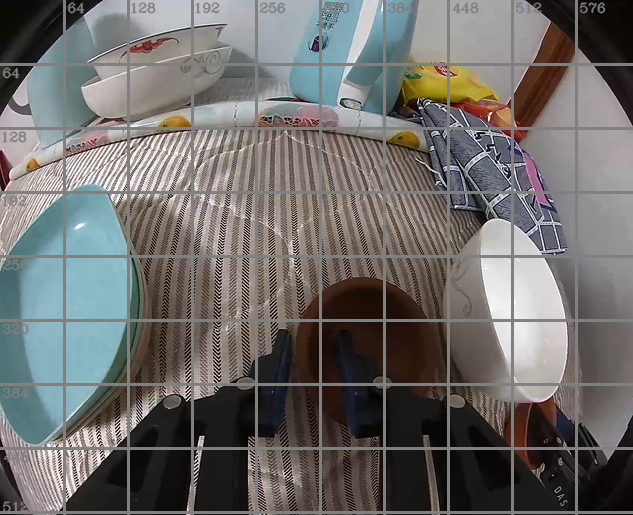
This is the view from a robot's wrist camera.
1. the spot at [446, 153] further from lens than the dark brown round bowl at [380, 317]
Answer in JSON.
{"value": true}
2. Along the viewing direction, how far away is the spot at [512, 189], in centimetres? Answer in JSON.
{"value_cm": 16}
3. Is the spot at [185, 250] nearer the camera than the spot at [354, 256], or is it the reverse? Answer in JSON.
{"value": "spot at [185, 250]"}
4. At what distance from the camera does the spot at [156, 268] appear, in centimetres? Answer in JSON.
{"value_cm": 13}
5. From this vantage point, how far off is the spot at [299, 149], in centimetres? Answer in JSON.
{"value_cm": 20}
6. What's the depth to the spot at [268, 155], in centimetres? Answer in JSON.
{"value_cm": 19}
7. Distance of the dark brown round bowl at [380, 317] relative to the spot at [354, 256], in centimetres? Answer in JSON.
{"value_cm": 5}
